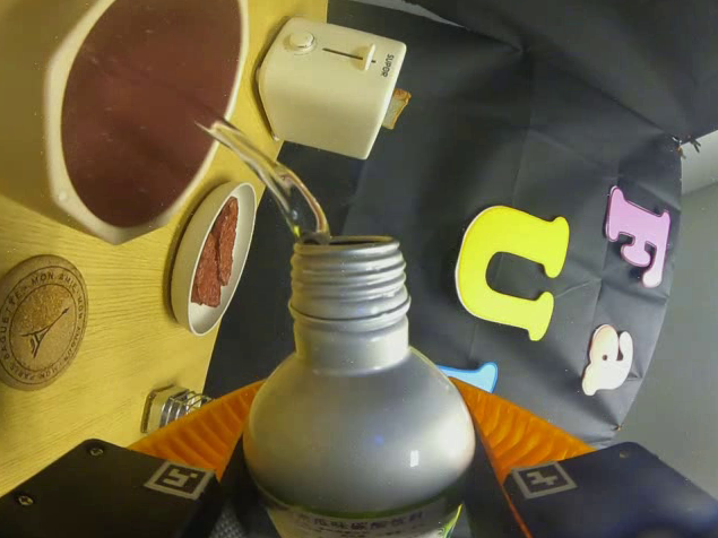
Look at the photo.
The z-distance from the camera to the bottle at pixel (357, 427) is 8.1 cm.
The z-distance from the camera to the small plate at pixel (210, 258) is 40.6 cm.
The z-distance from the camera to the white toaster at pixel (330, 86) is 37.3 cm.
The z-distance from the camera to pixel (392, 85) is 38.6 cm.
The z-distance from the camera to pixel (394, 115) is 50.1 cm.
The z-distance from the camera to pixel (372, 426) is 8.1 cm.
